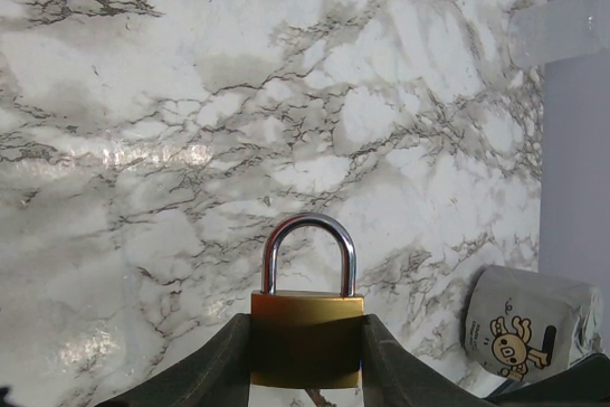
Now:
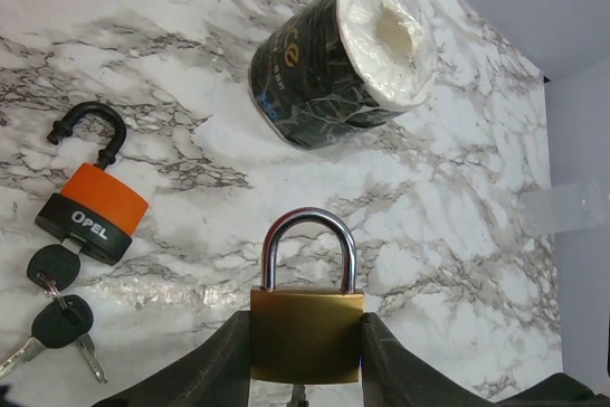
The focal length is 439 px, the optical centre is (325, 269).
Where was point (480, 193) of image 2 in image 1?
[467, 13]
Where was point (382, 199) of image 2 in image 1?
[346, 26]
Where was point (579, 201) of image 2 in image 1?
[584, 19]
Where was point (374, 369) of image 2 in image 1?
on the gripper
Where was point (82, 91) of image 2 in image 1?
out of view
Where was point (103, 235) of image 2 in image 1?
out of view
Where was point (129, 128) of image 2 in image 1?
out of view
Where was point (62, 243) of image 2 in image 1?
out of view
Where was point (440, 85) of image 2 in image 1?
out of view
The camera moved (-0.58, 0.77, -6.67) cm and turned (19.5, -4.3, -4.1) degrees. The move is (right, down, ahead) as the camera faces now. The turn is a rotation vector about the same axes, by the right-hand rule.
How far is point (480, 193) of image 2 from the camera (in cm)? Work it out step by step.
Same point in image 1: (467, 13)
Lens distortion: small
With the camera's turn undone = (467, 13) rotated by (-19.5, 4.3, 4.1) degrees = (496, 192)
Shift in x = 496 − 480 = 16 px
Pixels from centre = 496 − 325 = 171 px
Depth = (focal length × move right − pixels from centre × move ahead) / shift = (439 × (-0.58) − 171 × (-6.67)) / 16 = (-254.62 − (-1140.57)) / 16 = 885.95 / 16 = 55.4 cm
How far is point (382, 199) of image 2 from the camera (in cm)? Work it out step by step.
Same point in image 1: (346, 26)
Lens distortion: small
With the camera's turn undone = (346, 26) rotated by (-19.5, 4.3, 4.1) degrees = (386, 198)
Shift in x = 386 − 382 = 4 px, too small to triangulate
Estimated depth ≈ 42.8 cm
